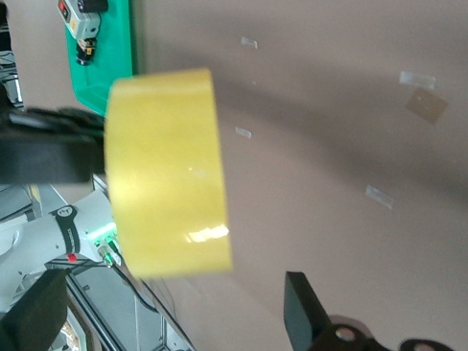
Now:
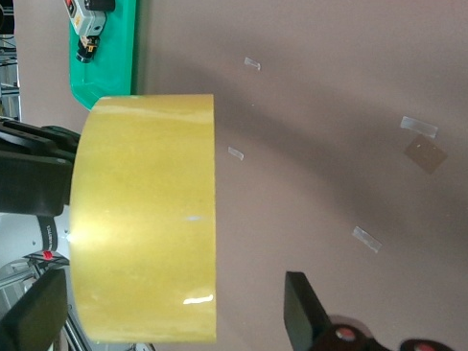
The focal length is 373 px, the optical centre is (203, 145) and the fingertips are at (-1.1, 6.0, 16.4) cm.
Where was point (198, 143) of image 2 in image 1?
[202, 112]
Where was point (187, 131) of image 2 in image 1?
[192, 103]
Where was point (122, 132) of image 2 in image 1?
[139, 109]
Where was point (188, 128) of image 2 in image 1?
[192, 101]
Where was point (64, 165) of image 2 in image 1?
[88, 141]
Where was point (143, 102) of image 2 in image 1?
[152, 81]
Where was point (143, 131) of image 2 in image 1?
[156, 106]
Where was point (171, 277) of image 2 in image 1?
[191, 221]
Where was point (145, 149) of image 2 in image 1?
[159, 121]
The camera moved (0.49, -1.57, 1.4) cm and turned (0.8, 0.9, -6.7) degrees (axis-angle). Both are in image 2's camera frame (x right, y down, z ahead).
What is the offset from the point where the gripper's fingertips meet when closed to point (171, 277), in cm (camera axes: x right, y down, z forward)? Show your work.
Match in image 1: (191, 221)
Lens distortion: small
With the camera's turn undone = (191, 221) rotated by (-0.8, -0.9, 6.7) degrees = (176, 224)
Shift in y = 224 - 277 = -53 px
Pixels from centre = 224 - 145 = 79 px
Depth = (focal length * move down - pixels from centre * move ahead) / shift = (373 * (-1.57) - 79 * 1.4) / (-53) = (-585.61 - 110.6) / (-53) = -696.21 / (-53) = 13.1 cm
Right of the camera = (x - centre x) * depth / focal length = (171 - 203) * 13.1 / 373 = -1.1 cm
Down from the camera = (y - centre y) * depth / focal length = (277 - 145) * 13.1 / 373 = 4.6 cm
From the fingertips = (right, down, depth) - fingertips = (-1.1, 4.6, 13.1) - (-1.1, 6.0, 16.4) = (0.0, -1.4, -3.3) cm
Is that point where the fingertips would close? maybe
